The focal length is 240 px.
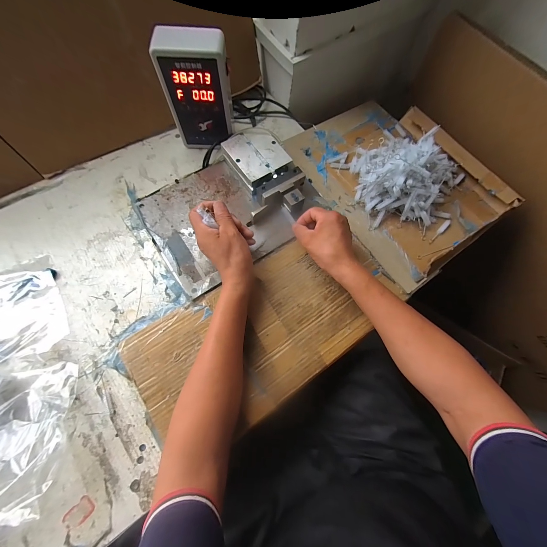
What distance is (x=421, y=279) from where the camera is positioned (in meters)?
0.44

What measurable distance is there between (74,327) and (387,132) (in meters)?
0.74

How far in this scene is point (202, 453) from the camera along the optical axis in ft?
0.90

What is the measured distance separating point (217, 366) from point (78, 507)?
262 mm

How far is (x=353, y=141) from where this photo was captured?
547 mm

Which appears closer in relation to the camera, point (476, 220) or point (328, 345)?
point (328, 345)

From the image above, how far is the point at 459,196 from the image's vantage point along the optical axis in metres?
0.52

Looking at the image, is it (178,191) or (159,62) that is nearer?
(159,62)

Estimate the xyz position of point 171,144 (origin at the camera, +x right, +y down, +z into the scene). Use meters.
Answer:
(-0.223, -0.284, 0.524)

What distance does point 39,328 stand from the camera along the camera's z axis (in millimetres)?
387

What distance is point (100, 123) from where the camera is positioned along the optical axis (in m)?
0.48

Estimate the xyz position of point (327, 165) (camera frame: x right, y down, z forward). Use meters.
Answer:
(0.116, -0.231, 0.513)

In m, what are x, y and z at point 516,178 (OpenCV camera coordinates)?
(0.556, -0.217, 0.549)

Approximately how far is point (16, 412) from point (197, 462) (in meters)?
0.28

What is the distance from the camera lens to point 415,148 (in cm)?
44.6

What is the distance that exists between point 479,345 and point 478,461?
0.77 m

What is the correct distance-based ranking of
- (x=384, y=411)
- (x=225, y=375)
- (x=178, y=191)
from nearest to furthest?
(x=225, y=375)
(x=384, y=411)
(x=178, y=191)

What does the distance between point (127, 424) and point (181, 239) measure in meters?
0.30

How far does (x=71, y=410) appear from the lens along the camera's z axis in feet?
1.14

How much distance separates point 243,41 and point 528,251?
829mm

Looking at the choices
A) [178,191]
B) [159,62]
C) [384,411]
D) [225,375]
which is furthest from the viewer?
[178,191]

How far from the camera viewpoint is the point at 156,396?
36.1cm
